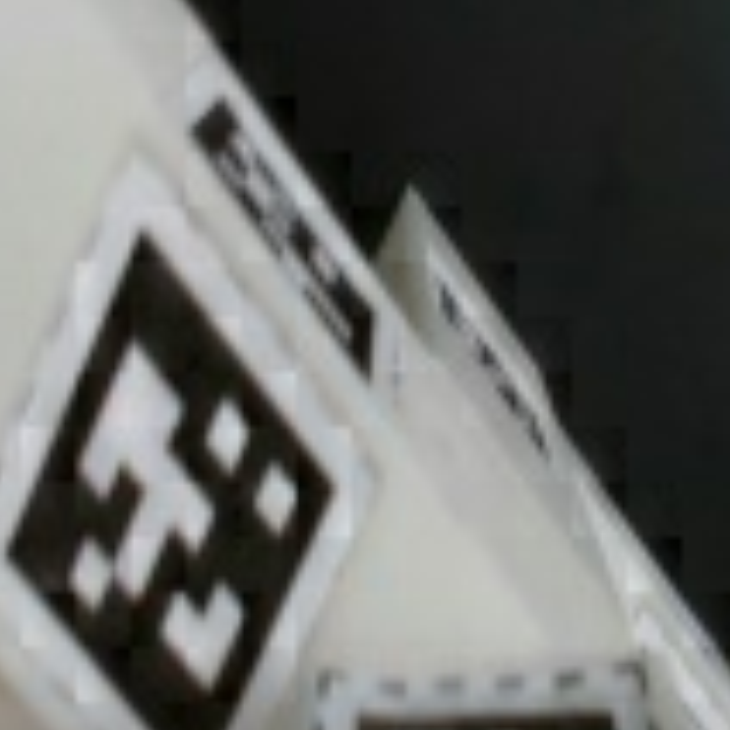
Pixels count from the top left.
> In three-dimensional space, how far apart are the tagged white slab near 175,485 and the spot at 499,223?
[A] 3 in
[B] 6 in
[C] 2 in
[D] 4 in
[D]
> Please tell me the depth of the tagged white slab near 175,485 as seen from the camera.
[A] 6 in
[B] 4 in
[B]
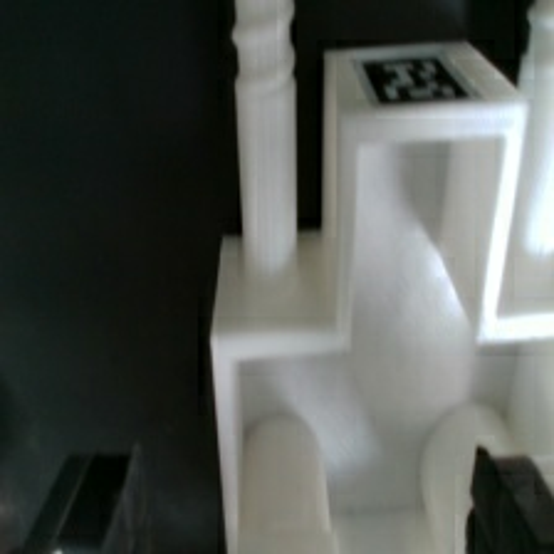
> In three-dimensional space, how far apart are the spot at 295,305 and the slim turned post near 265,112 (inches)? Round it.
1 in
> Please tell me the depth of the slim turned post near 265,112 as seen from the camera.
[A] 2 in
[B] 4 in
[B]
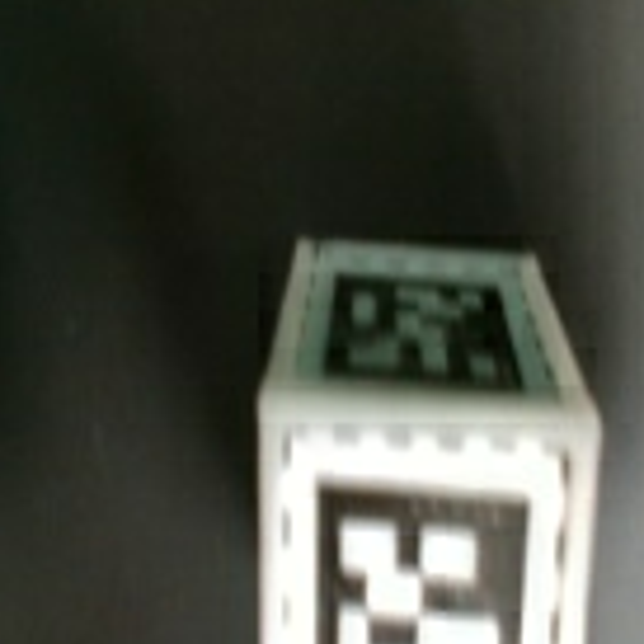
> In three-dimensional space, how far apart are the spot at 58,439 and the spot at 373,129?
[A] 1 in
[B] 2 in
[B]
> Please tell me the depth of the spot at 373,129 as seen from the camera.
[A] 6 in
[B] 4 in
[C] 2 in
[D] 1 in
[B]
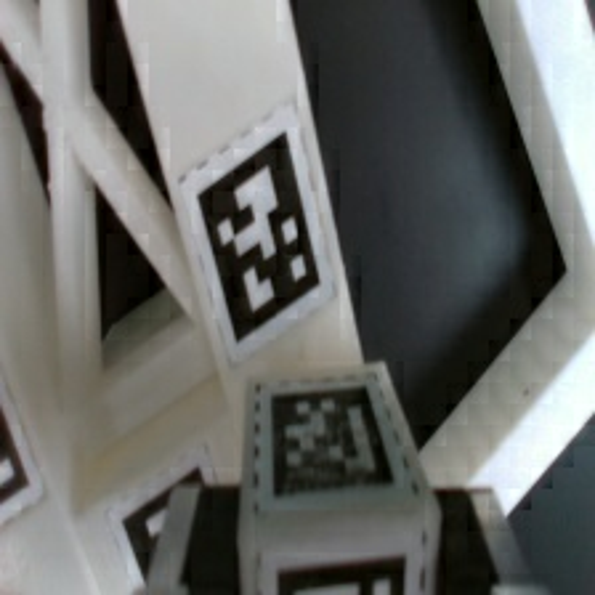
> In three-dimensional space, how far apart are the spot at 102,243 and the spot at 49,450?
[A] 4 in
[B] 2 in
[A]
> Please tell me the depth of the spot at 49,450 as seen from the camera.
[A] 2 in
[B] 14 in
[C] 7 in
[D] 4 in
[D]
